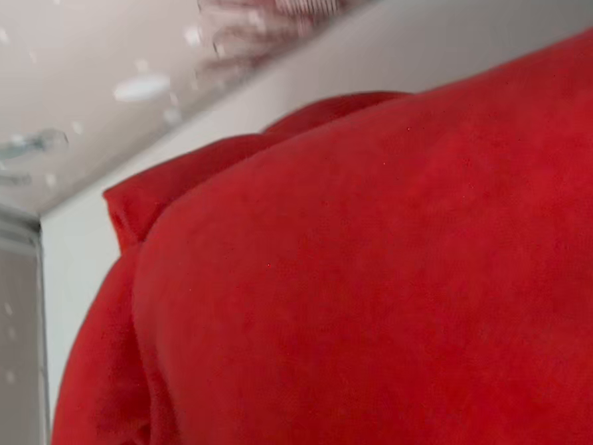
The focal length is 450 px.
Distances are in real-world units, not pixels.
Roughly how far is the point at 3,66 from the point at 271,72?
0.911 ft

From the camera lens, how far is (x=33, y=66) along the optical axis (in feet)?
1.42

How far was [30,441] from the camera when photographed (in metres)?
0.55

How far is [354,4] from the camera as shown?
1.648ft

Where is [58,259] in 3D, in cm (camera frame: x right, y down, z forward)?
(-30.2, 4.1, 56.0)

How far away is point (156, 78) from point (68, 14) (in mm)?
117

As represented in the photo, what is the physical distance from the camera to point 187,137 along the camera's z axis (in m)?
0.52

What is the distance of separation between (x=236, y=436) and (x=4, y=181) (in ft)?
2.02

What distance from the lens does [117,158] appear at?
0.58 metres

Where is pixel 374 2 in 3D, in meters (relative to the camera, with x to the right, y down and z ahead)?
(0.083, -0.221, 0.460)

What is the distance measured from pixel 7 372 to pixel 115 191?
560mm

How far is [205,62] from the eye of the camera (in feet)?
1.66

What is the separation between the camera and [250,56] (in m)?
0.52

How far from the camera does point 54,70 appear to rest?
1.467ft

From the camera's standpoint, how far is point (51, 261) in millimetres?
564

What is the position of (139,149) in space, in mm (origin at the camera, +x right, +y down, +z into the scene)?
(-207, -92, 571)
